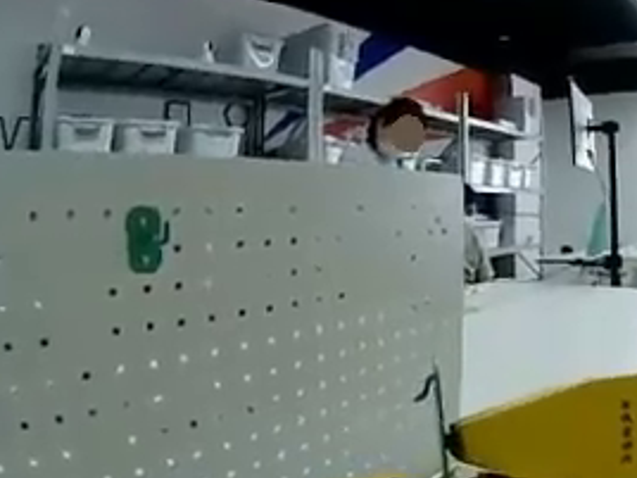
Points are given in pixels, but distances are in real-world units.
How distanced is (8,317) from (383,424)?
14.45 inches

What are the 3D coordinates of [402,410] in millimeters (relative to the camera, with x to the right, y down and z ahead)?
(84, 180, 504)

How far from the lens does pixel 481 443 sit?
97 millimetres

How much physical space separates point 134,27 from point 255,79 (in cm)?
84.1

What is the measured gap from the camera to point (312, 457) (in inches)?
16.75

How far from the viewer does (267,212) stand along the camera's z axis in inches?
15.39

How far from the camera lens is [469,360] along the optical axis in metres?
1.033

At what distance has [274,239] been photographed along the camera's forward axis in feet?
1.296

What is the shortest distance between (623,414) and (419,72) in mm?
4719

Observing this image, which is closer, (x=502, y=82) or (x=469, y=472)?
(x=469, y=472)

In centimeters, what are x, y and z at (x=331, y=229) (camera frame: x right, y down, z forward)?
(1.1, -0.8, 43.4)

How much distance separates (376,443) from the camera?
1.575 ft

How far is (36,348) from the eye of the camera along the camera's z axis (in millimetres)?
277

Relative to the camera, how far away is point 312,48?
287.0cm

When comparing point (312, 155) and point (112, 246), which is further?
point (312, 155)

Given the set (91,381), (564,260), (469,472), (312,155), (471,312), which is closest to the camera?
(91,381)

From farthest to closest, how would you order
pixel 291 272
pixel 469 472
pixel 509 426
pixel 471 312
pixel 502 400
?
pixel 471 312, pixel 502 400, pixel 469 472, pixel 291 272, pixel 509 426

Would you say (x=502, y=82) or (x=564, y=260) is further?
(x=502, y=82)

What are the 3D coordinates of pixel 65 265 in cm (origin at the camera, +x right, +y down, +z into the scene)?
(-16.2, 1.6, 29.1)

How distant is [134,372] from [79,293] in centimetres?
6.5

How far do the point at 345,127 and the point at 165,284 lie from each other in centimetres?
336.2

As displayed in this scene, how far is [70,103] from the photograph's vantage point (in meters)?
2.445

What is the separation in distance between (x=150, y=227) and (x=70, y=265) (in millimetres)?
62
